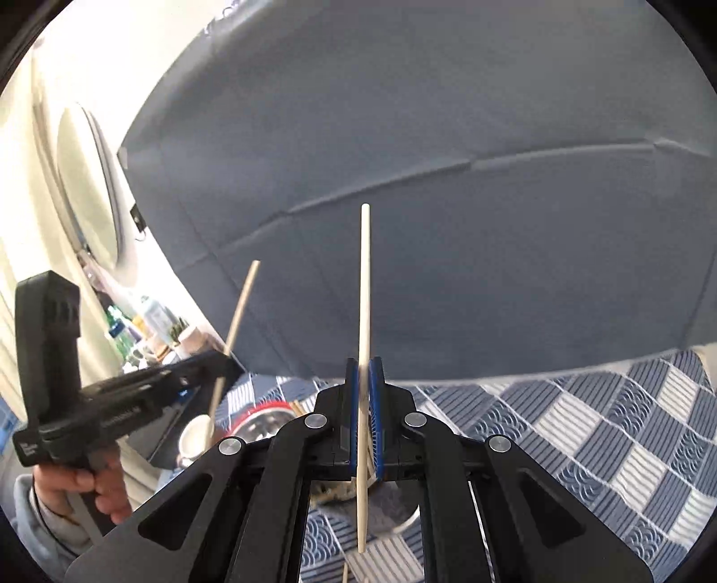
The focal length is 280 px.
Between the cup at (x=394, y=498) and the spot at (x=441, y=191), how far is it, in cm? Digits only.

28.4

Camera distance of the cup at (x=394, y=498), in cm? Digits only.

19.8

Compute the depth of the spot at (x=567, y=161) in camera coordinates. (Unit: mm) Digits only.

168

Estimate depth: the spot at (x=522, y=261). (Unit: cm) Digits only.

24.7

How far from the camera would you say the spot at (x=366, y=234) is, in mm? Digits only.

159

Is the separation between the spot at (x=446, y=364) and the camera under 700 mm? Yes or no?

yes

